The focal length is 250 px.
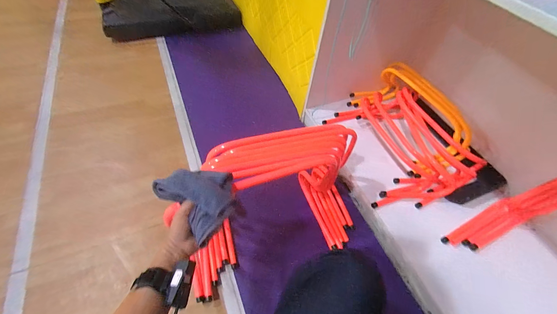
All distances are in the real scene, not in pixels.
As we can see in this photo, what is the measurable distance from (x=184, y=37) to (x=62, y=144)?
3.097 feet

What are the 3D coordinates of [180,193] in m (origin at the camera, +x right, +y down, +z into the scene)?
(-0.194, 0.071, 0.487)

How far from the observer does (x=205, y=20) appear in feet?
5.42

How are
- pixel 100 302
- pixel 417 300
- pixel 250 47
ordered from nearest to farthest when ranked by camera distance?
pixel 100 302, pixel 417 300, pixel 250 47

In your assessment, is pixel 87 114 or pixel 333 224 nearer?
pixel 333 224

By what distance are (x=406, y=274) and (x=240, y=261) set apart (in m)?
0.59

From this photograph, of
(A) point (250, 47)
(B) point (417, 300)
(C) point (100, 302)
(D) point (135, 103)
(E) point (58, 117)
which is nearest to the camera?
(C) point (100, 302)

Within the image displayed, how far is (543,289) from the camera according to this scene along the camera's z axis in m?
0.78

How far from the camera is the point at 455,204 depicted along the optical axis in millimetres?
926

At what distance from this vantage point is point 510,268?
805 mm

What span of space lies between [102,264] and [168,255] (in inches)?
22.06

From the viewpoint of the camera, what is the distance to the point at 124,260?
830mm

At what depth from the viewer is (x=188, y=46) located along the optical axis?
1562 millimetres

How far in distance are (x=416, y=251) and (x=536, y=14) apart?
746 mm

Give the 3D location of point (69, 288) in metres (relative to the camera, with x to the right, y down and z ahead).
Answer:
(-0.682, 0.426, 0.800)

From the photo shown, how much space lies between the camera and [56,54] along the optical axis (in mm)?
1361

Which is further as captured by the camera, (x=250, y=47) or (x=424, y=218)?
(x=250, y=47)

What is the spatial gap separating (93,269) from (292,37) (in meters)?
1.20

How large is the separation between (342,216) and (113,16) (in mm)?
1773

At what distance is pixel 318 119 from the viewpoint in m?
1.14

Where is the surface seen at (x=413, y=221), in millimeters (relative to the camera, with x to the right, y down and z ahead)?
(499, 239, 909)

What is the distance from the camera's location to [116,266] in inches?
32.22

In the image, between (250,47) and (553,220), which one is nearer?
(553,220)
